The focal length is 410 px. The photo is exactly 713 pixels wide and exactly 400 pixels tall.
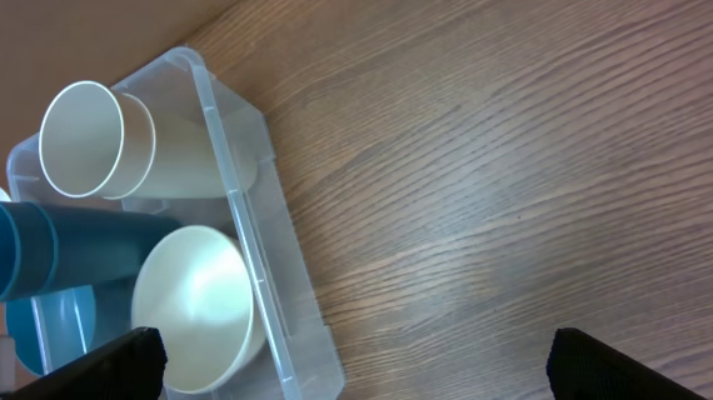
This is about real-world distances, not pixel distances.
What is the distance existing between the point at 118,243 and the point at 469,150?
0.374 metres

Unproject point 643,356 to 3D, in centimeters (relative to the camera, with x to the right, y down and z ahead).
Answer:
(25.1, 13.7, 35.4)

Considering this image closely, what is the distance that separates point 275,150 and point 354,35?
16.1cm

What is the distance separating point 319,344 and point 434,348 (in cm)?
12.3

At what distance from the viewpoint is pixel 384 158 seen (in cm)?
44.3

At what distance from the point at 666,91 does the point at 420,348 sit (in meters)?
0.329

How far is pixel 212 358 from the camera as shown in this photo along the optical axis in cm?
43.9

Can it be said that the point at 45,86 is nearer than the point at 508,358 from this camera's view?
No

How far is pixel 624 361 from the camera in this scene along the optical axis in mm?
73

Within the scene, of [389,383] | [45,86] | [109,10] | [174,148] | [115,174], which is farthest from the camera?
[45,86]

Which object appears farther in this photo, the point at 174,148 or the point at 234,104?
the point at 234,104

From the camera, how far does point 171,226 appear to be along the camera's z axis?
1.650 feet

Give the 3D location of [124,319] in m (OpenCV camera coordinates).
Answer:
(-0.285, 0.147, 0.491)

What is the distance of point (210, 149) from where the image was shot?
1.299 ft

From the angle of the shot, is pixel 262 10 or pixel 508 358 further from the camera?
pixel 262 10

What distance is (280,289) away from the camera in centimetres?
41.0

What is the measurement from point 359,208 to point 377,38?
19.1 centimetres

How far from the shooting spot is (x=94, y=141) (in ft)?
1.155

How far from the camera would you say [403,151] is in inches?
17.18

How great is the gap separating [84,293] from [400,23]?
47.3 cm

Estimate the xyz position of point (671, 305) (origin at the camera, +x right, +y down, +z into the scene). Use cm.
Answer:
(27.1, 9.1, 35.0)

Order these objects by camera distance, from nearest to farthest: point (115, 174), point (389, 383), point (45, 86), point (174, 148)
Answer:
point (115, 174) < point (174, 148) < point (389, 383) < point (45, 86)

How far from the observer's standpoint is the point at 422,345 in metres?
0.417
